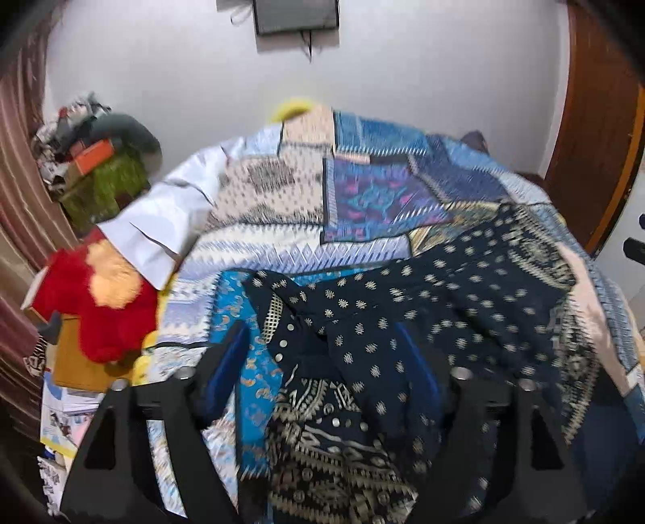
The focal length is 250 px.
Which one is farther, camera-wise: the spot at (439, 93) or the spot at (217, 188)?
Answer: The spot at (439, 93)
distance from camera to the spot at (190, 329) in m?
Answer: 0.253 m
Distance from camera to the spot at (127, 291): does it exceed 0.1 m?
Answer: Yes
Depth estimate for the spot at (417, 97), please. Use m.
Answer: 1.145 m
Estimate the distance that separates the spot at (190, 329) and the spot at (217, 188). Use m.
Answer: 0.340 m
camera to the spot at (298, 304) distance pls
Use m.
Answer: 0.289 m
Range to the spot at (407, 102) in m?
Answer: 1.168 m
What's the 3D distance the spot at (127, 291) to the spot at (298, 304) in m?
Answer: 0.283 m
